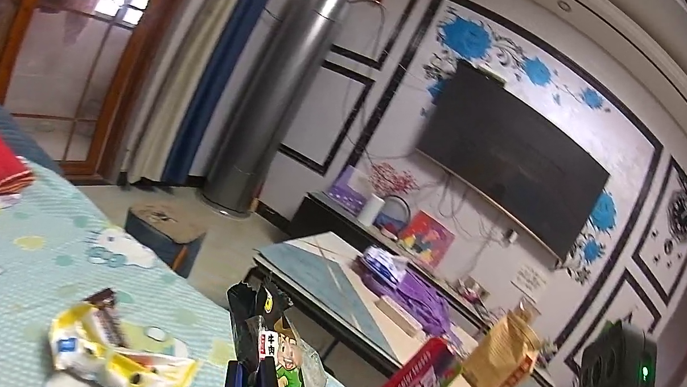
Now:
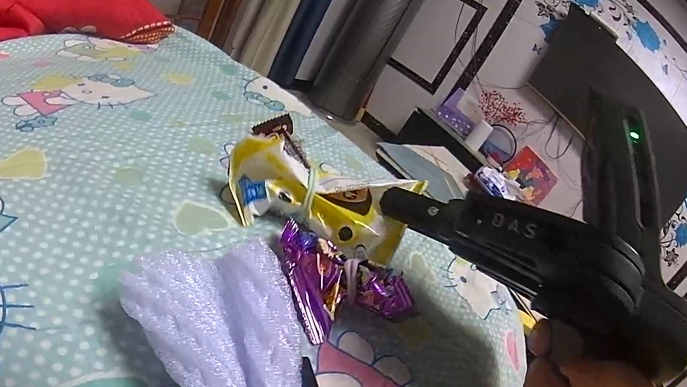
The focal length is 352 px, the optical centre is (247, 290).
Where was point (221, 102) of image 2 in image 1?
[62, 270]
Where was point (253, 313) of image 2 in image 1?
out of view
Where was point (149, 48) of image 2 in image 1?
[13, 200]
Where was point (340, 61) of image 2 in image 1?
[231, 155]
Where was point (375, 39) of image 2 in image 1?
[264, 131]
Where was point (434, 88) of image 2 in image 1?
[325, 169]
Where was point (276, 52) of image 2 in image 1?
[169, 152]
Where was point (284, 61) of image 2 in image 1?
[177, 159]
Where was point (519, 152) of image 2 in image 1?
[413, 218]
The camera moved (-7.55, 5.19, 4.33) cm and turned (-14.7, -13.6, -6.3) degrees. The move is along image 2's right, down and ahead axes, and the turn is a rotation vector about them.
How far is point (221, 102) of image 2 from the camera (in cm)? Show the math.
Same point in image 1: (62, 270)
Lens distortion: too large to triangulate
Estimated depth ~ 29.2 cm
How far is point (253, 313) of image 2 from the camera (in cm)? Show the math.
Same point in image 1: out of view, so can't triangulate
Estimated depth ~ 10.6 cm
